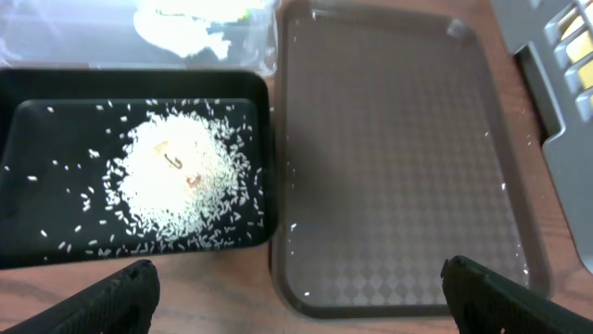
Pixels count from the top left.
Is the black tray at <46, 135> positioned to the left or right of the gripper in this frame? Left
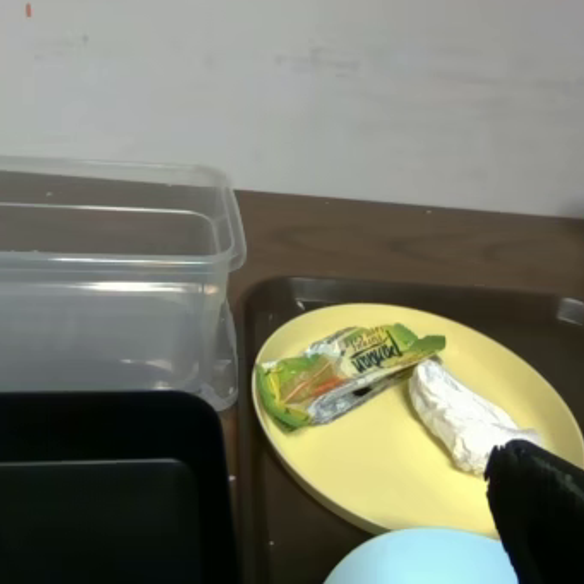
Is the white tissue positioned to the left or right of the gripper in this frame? Right
